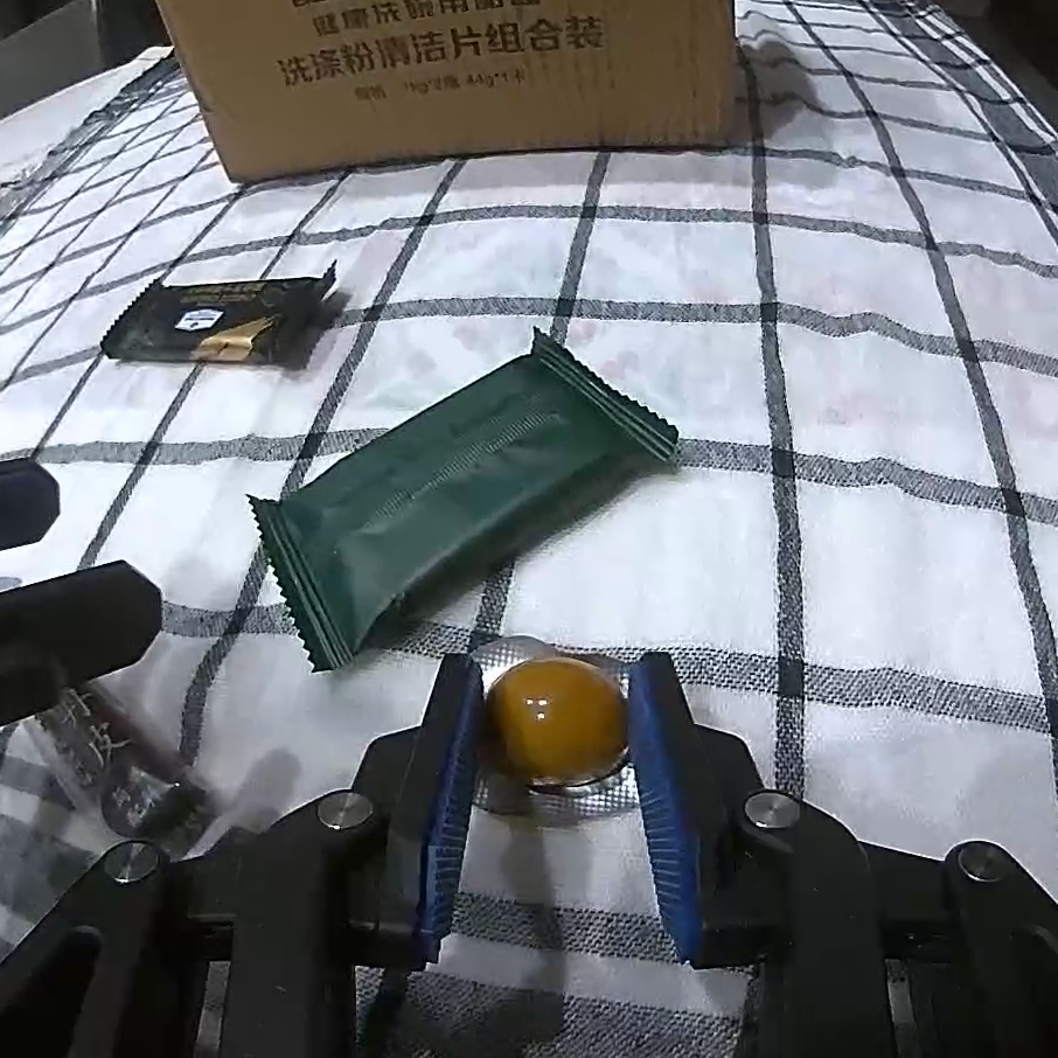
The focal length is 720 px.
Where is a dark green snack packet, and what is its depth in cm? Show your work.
Pixel: (515, 453)
Endpoints: (282, 590), (619, 393)
Size in the image = sqrt((619 - 282)^2 + (590 - 393)^2) = 390 px
Physical size: about 8.9 cm
Distance from the camera = focal length * physical size / size in the image = 720 * 8.9 / 390 = 16.4 cm
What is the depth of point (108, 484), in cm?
19.1
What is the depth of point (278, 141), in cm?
27.7
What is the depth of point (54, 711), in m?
0.128
